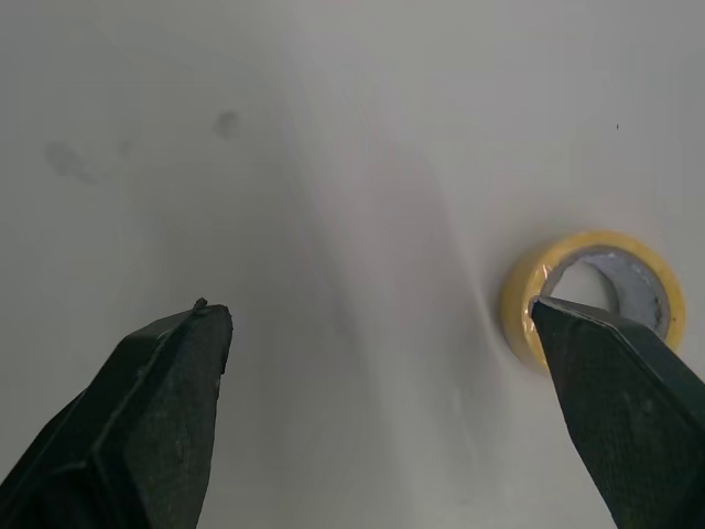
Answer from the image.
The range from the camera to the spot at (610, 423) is 2.8 inches.
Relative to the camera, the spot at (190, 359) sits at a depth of 2.9 inches.
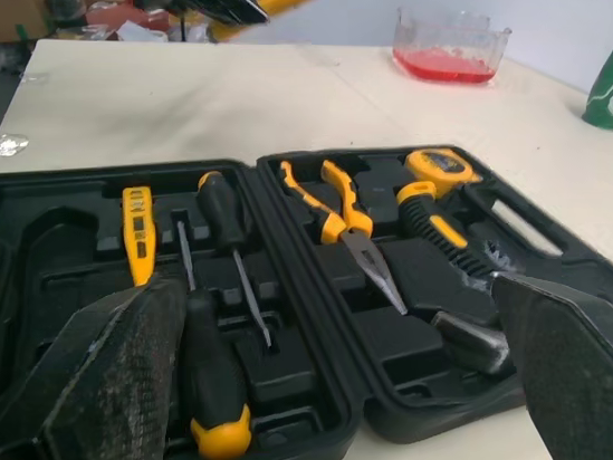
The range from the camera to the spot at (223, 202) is 11.4 inches.
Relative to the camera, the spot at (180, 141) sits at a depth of 16.2 inches.
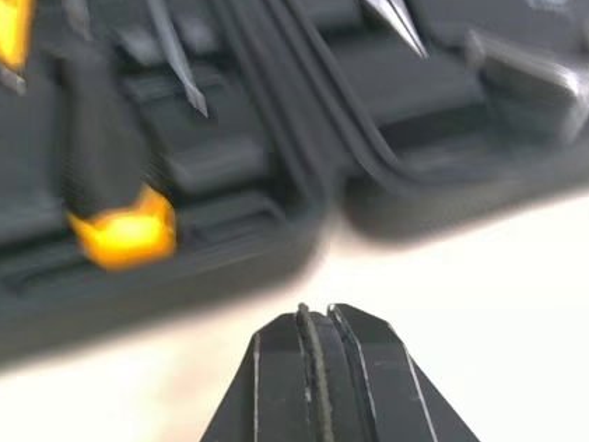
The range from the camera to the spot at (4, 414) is 5.2 inches.
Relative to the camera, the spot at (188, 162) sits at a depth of 6.3 inches.
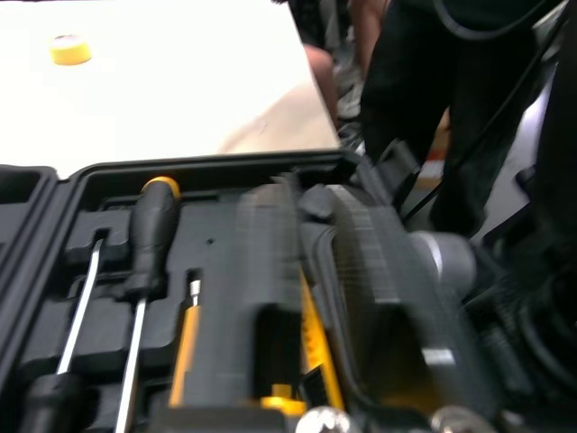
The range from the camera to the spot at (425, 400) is 2.5 inches.
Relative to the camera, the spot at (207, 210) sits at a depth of 8.4 inches.
